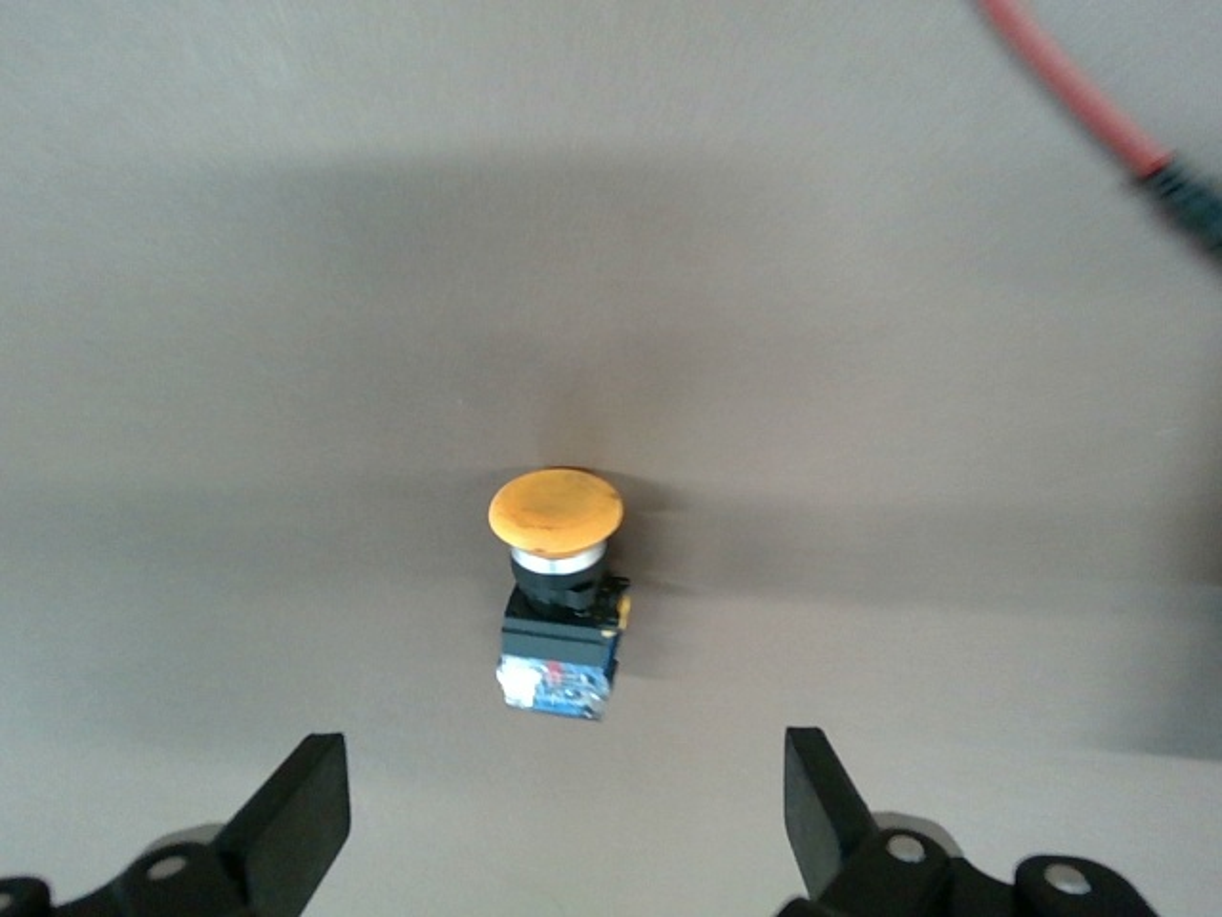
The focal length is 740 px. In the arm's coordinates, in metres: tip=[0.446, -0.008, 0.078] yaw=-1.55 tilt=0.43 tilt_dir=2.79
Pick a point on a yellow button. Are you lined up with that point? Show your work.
Yellow button: at (554, 511)
Where the gripper would land: (628, 533)
Offset right in the picture ≈ -0.018 m
Offset up in the picture ≈ 0.021 m
Picture right, in the arm's axes = (cos(yaw), sin(yaw)) = (cos(-1.55), sin(-1.55)) = (0.021, -1.000)
Picture up, in the arm's axes = (-sin(yaw), cos(yaw)) = (1.000, 0.021)
Move = offset right · picture right + offset up · picture up = -0.018 · (0.021, -1.000) + 0.021 · (1.000, 0.021) = (0.021, 0.018) m
Target = tip + move = (0.446, -0.008) + (0.021, 0.018) = (0.467, 0.010) m
Length of the move = √(0.021² + 0.018²) = 0.028 m
Lined up (within 0.02 m)? 0.028 ≥ 0.02, so no
